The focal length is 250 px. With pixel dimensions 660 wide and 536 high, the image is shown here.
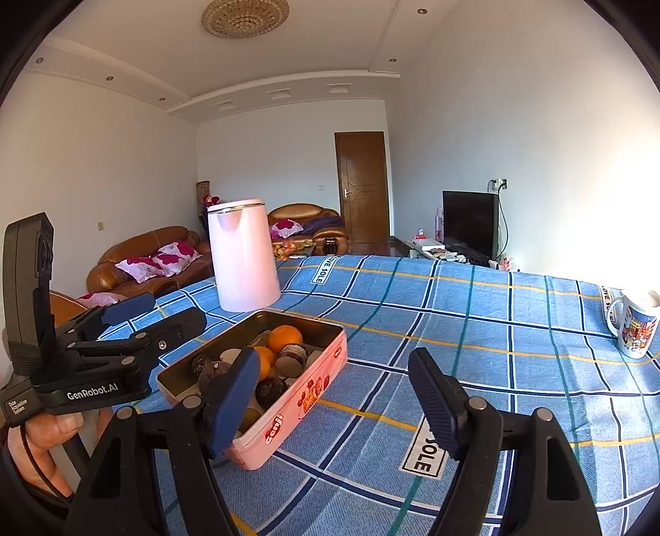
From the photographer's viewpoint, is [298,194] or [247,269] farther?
[298,194]

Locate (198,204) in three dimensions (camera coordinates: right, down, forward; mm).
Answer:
(-2424, -1433, 3930)

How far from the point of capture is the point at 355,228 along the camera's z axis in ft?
14.75

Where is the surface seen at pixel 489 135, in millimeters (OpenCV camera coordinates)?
(1133, -1082, 1349)

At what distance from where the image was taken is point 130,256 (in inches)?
79.08

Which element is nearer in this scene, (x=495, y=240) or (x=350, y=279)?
(x=350, y=279)

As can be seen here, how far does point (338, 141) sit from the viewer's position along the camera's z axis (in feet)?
12.96

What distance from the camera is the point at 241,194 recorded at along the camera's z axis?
13.382ft

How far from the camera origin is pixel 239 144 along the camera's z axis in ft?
12.40

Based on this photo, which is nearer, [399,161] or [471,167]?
[471,167]

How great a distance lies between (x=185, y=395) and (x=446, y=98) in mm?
2723

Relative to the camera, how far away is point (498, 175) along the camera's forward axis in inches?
54.57

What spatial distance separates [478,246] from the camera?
5.127ft

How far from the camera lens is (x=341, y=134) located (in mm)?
3903

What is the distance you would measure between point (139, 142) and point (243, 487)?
3.98m

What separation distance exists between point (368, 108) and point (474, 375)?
15.661ft

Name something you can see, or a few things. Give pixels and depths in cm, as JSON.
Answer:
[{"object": "tin", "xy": [297, 396], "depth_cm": 21.8}]

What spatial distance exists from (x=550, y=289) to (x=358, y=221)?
4.28 metres
